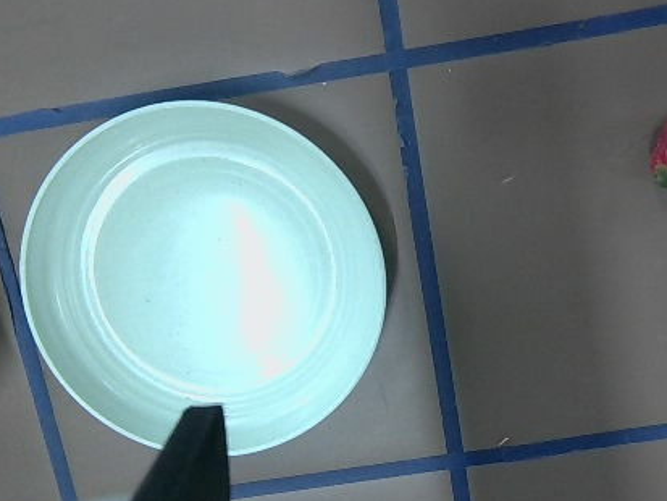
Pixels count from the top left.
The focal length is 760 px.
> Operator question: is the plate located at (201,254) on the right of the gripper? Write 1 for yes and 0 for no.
0
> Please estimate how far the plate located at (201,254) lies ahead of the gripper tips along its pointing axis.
10.3in
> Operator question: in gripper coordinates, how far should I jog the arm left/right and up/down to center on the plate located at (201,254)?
left: 5.1in / down: 1.1in
